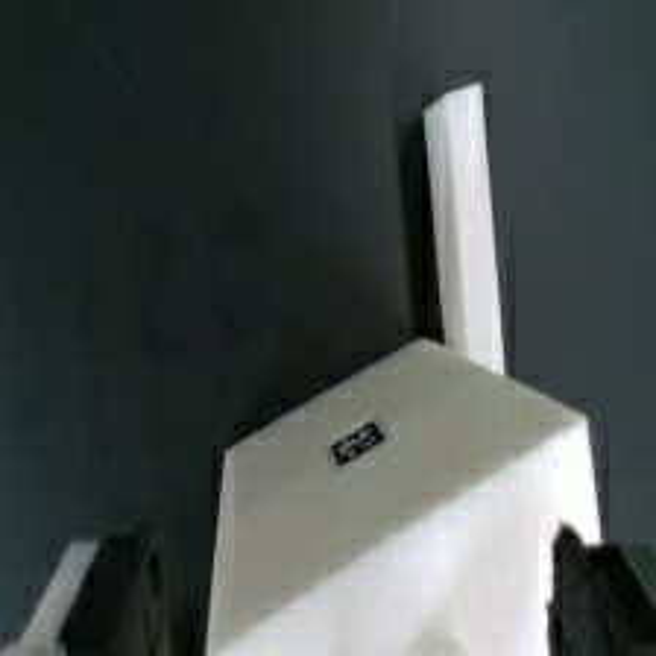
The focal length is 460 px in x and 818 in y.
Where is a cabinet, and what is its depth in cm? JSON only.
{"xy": [411, 484], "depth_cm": 15.0}
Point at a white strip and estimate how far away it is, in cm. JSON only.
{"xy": [458, 221], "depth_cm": 24.4}
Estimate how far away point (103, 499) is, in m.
0.246
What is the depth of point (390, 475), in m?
0.161
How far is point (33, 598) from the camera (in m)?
0.242
